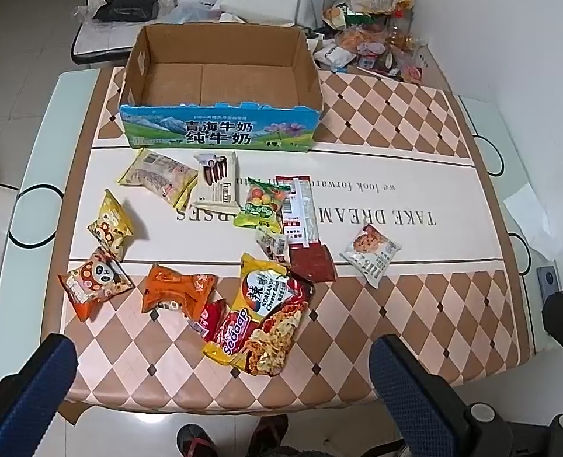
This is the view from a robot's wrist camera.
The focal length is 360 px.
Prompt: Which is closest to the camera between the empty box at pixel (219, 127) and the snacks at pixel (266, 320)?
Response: That's the snacks.

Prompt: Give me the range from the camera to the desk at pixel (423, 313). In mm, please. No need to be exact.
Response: Close to 566 mm.

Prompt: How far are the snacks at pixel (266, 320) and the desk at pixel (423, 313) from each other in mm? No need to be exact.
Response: They're about 278 mm apart.

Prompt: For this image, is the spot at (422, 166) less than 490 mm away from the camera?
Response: Nope

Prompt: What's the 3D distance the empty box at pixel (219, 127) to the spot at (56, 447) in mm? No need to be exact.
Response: About 1142 mm, straight-line.

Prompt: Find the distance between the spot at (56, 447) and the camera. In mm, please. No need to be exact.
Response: Roughly 858 mm from the viewpoint.

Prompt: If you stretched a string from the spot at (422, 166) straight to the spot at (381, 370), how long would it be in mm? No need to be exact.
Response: ~672 mm

